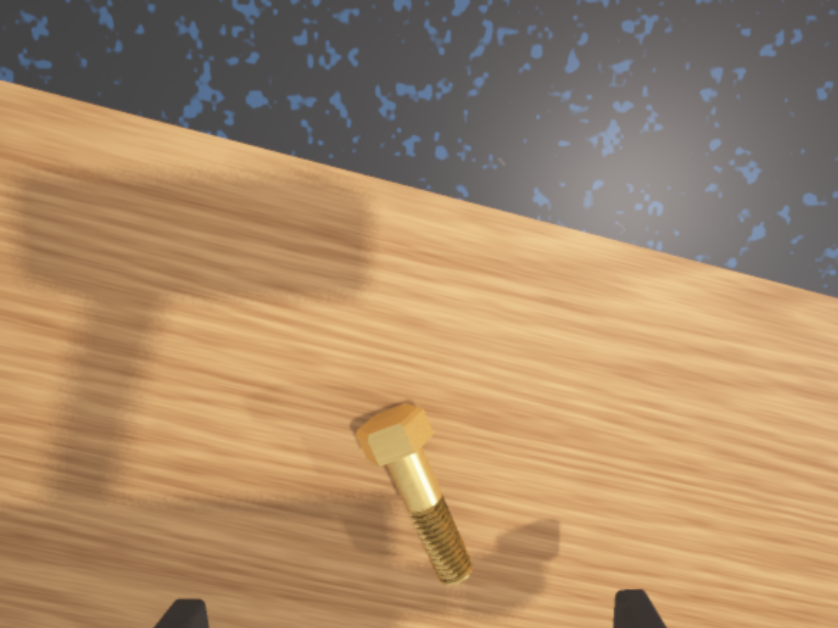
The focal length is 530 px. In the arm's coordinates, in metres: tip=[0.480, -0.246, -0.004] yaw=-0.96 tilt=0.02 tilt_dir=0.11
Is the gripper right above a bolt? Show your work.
Bolt: pixel (417, 485)
Where the gripper would land: (419, 529)
Gap right in the image: about 0.001 m
Gap up in the image: about 0.020 m
Image right, in the arm's axes = (cos(yaw), sin(yaw)) = (cos(-0.96), sin(-0.96)) = (0.574, -0.819)
Image up, in the arm's axes = (-sin(yaw), cos(yaw)) = (0.819, 0.574)
Move = gap right * image right + gap up * image up = 0.001 * (0.574, -0.819) + 0.020 * (0.819, 0.574) = (0.017, 0.011) m
New position = tip + move = (0.480, -0.246) + (0.017, 0.011) = (0.497, -0.235) m
Distance to move = sqrt(0.017^2 + 0.011^2) = 0.02025 m
Lined up (within 0.02 m)? 0.02025 >= 0.02, so no
